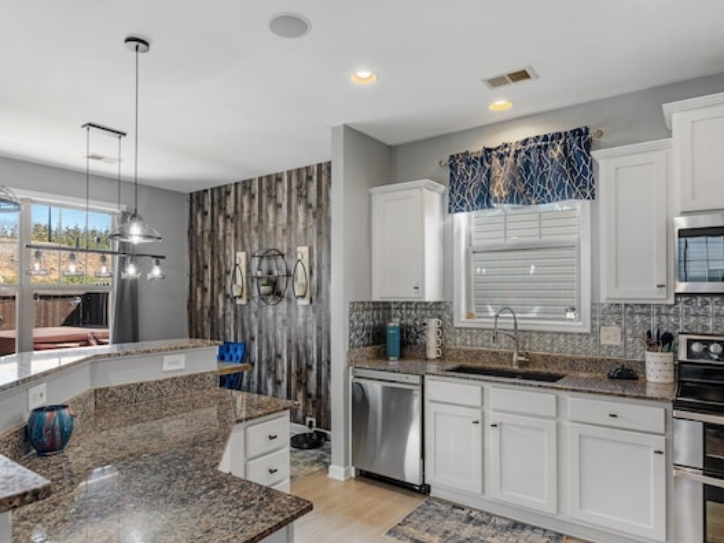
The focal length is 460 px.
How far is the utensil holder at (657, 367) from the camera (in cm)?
284.0
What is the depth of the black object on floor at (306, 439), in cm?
458.6
